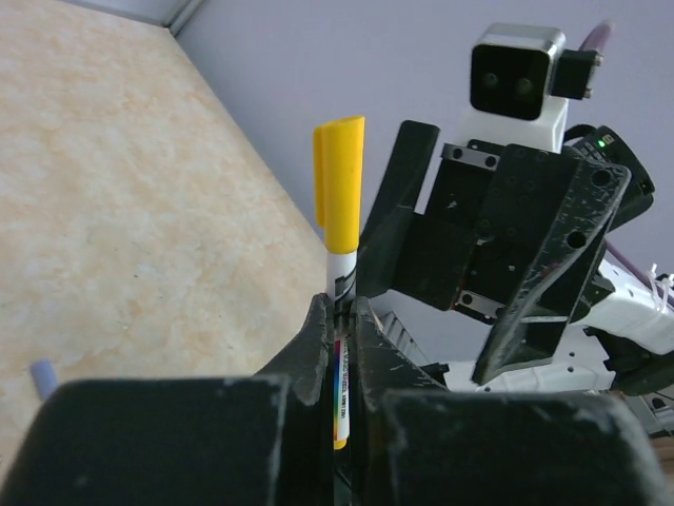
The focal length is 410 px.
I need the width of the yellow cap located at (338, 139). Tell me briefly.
My estimate is 1.4 centimeters.

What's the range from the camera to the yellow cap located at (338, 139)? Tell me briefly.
Maybe 11.0 centimeters.

